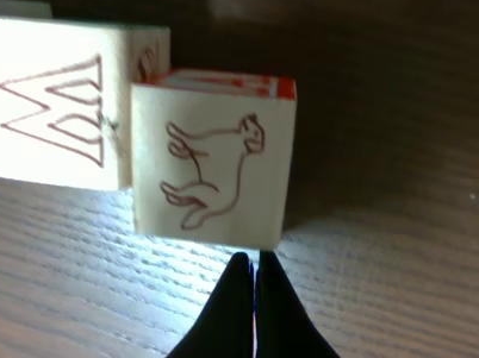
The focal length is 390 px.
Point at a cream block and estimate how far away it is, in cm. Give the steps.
Location: (211, 118)
Edges: (133, 149), (288, 164)
Apparent size = sqrt((288 - 133)**2 + (164 - 149)**2) = 156 px
True size ~ 2.9 cm
Depth = focal length * true size / apparent size = 390 * 2.9 / 156 = 7.2 cm
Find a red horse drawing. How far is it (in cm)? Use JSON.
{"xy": [209, 195], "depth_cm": 7.3}
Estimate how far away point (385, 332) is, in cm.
11.3
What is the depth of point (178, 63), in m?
0.096
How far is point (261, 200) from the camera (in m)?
0.073
